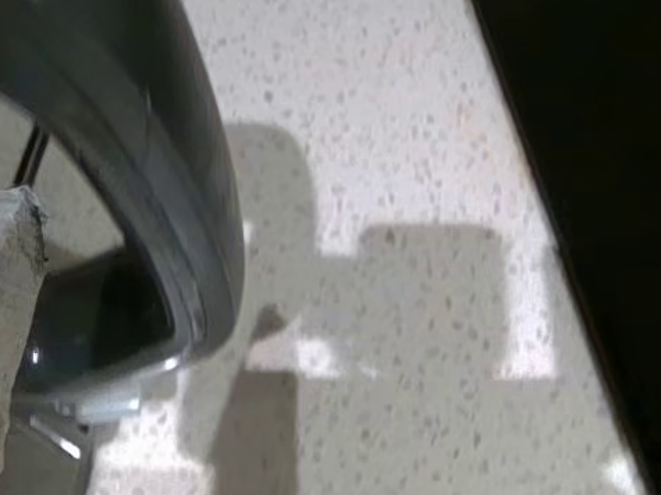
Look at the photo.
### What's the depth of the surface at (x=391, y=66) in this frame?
34.0 centimeters

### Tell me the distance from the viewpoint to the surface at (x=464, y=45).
34.5 centimeters

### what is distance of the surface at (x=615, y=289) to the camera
30.7 centimeters

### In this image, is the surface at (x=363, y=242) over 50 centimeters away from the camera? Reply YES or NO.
NO

